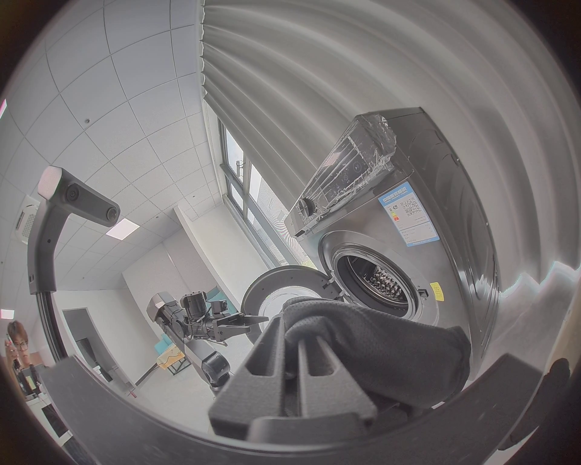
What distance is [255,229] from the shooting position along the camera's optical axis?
158.65 inches

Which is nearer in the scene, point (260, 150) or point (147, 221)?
point (260, 150)

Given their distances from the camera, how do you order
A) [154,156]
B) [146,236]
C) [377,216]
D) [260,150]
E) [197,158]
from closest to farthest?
[377,216]
[260,150]
[154,156]
[197,158]
[146,236]

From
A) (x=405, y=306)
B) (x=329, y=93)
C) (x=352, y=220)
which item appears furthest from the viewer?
(x=329, y=93)

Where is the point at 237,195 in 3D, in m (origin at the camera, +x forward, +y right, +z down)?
(3.545, -1.250, -0.868)

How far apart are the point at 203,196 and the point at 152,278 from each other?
8.842 ft

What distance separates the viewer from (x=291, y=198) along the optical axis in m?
1.26

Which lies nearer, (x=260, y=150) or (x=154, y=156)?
(x=260, y=150)

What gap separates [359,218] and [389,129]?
7.24 inches

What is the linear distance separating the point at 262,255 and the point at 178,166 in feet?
9.02

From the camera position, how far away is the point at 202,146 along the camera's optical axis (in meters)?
2.27

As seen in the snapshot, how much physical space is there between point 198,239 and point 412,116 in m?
4.15

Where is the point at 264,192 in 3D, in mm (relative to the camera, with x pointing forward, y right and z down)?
(2522, -436, -660)

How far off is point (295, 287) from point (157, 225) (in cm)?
399.9

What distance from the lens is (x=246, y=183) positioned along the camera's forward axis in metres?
2.67

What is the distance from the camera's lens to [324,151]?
0.81 meters

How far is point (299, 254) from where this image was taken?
2.85 metres

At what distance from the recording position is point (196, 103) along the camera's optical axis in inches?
60.41

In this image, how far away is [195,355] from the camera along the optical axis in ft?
1.01

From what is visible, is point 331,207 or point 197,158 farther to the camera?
point 197,158

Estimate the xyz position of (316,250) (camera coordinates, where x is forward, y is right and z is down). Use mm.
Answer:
(621, 100, 71)

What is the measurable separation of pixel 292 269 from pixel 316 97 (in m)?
0.90

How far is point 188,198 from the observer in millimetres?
3156
